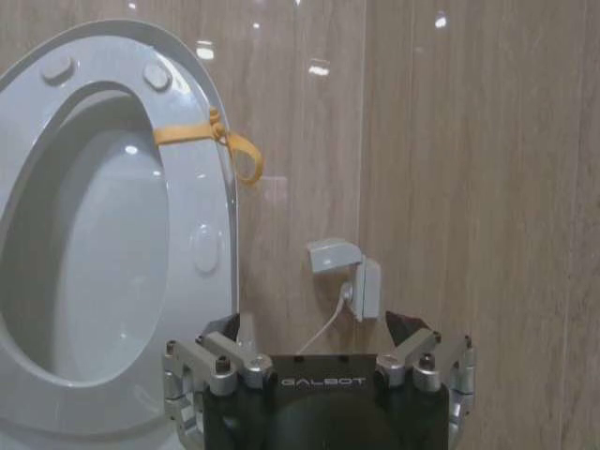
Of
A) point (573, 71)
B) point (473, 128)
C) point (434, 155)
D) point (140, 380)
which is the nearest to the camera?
point (573, 71)

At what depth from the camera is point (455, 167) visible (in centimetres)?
48.3

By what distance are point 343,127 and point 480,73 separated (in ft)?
1.28

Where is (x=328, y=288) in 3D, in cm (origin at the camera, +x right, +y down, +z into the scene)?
(6.6, 11.1, 76.4)

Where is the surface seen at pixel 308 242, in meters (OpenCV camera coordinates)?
(0.016, 0.024, 0.769)

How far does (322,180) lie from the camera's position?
77.9 centimetres

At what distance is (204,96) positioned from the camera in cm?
45.5

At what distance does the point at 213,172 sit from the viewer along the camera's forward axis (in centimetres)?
40.3

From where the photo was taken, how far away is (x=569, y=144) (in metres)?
0.30

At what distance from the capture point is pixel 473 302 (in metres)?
0.43

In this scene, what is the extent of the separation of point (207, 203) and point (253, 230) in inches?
14.29

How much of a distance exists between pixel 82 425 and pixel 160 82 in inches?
13.96

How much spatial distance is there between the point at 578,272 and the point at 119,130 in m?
0.59

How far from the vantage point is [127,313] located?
0.44 metres

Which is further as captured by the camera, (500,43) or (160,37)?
(160,37)

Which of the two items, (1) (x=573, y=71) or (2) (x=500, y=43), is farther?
(2) (x=500, y=43)

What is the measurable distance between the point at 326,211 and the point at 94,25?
21.23 inches

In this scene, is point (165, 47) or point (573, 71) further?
point (165, 47)

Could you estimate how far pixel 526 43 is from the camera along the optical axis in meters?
0.35

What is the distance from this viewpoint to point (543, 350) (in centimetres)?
32.2

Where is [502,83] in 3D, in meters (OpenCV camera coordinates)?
(0.261, -0.143, 0.390)

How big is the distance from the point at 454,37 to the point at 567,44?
21.3 centimetres

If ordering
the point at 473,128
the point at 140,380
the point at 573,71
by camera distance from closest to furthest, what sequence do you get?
1. the point at 573,71
2. the point at 140,380
3. the point at 473,128
